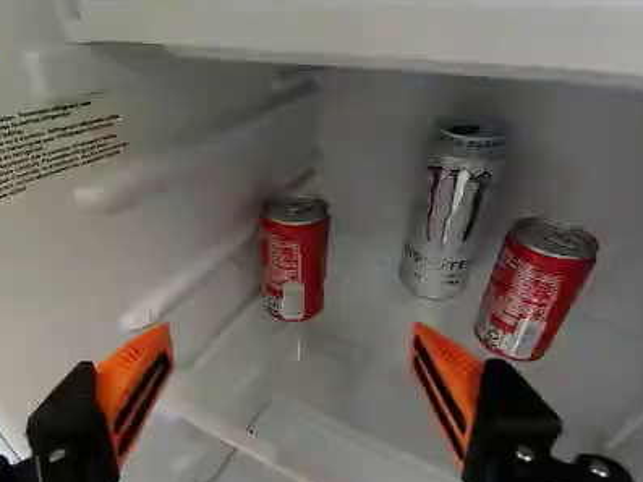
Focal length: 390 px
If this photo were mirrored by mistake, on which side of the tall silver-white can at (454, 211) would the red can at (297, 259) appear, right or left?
Right.
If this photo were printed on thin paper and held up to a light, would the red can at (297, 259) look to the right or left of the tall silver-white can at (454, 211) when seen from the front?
Left.
